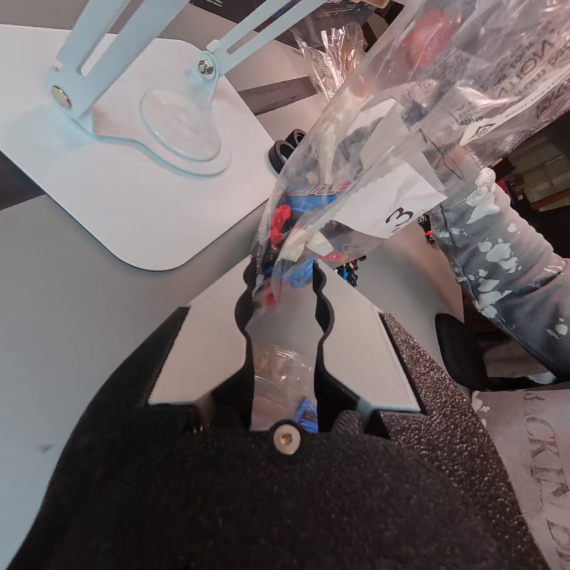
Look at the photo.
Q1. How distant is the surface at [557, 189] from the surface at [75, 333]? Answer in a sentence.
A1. In the real scene, the surface at [75, 333] and the surface at [557, 189] are separated by 699.1 cm, point to point.

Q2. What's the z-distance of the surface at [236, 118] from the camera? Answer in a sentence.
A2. The range from the camera to the surface at [236, 118] is 25.4 cm.

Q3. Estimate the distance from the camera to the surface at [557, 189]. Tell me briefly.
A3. The depth of the surface at [557, 189] is 444.9 cm.

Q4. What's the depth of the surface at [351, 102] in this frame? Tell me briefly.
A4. The surface at [351, 102] sits 10.4 cm from the camera.

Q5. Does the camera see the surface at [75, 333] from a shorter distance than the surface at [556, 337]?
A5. Yes.

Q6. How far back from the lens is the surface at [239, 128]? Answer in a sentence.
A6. In this image, the depth of the surface at [239, 128] is roughly 25.2 cm.

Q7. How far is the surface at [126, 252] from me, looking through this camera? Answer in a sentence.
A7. The distance from the camera to the surface at [126, 252] is 14.5 cm.

